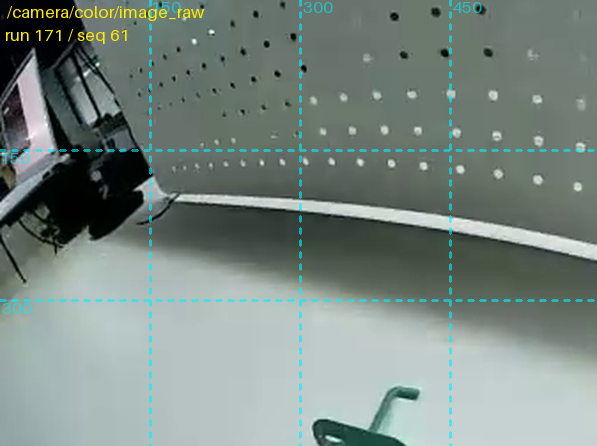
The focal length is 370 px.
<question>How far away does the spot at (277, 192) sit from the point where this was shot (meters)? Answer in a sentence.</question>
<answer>The camera is 0.351 m from the spot at (277, 192).</answer>
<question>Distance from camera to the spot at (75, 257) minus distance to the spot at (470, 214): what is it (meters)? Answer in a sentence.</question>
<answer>My estimate is 0.224 m.</answer>
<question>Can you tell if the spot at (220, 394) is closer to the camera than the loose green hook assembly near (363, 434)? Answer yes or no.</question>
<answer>No.</answer>
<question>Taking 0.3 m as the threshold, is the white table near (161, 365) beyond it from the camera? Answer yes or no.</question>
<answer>No.</answer>
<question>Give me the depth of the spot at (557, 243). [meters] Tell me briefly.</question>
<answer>Close to 0.209 m.</answer>
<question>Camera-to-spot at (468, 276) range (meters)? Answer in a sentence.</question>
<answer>The depth is 0.212 m.</answer>
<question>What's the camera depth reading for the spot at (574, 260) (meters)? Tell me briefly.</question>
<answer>0.193 m, roughly.</answer>
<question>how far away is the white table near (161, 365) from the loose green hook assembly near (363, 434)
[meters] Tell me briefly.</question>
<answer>Roughly 0.154 m in a straight line.</answer>
